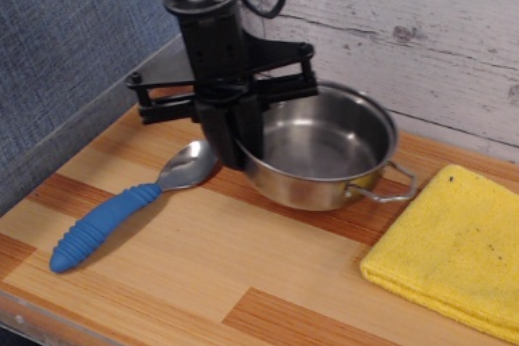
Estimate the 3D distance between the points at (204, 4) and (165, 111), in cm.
7.7
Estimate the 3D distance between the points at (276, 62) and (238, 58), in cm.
2.1
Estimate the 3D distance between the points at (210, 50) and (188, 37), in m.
0.013
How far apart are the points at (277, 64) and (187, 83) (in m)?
0.050
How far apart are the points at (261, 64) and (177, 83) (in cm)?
4.6
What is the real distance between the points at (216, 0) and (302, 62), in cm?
6.5
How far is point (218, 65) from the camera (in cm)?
43.5
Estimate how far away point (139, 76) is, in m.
0.447
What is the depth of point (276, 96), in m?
0.463
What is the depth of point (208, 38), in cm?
42.2
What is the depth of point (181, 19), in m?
0.412
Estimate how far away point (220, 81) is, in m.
0.439
